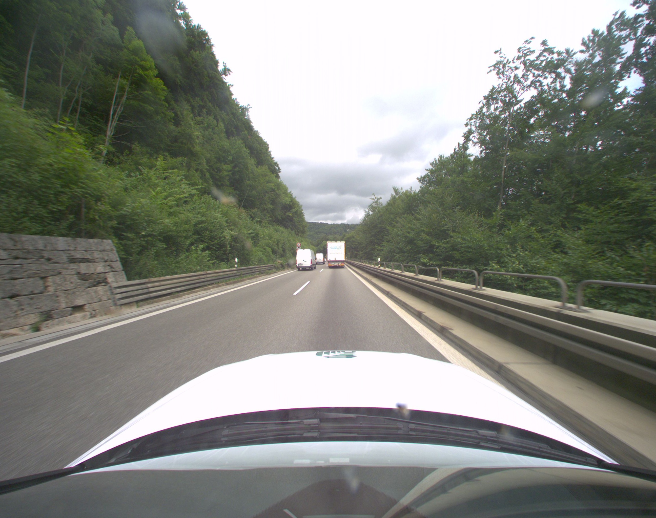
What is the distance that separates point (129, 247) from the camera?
9501 millimetres

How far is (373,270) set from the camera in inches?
711

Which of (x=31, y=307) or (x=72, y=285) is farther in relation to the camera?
(x=72, y=285)

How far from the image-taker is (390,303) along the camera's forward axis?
8.23 m

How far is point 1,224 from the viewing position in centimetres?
522

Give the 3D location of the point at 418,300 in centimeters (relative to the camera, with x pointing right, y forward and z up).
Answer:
(279, 799, -137)

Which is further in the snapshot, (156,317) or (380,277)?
(380,277)

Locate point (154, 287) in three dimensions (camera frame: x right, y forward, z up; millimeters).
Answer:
(-6511, 8951, -1090)

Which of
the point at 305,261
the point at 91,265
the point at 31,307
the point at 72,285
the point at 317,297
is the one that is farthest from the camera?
the point at 305,261

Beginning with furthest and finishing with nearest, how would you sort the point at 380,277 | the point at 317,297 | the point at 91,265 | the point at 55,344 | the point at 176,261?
the point at 380,277, the point at 176,261, the point at 317,297, the point at 91,265, the point at 55,344

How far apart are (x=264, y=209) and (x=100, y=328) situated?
186 feet

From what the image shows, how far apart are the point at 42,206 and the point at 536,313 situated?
1075cm

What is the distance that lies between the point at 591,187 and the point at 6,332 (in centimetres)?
2371

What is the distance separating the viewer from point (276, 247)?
30053 mm

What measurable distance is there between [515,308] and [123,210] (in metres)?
11.9

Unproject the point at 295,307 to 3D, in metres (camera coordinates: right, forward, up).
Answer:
(-1.16, 7.79, -1.57)

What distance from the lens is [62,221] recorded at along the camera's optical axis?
22.8 feet

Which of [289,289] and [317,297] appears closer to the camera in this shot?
[317,297]

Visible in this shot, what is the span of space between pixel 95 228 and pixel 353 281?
495 inches

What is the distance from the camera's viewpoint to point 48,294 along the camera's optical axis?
568 centimetres

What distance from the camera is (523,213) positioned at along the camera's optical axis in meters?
19.2

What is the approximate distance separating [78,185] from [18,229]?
6.96ft

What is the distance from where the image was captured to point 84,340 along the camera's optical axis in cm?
487
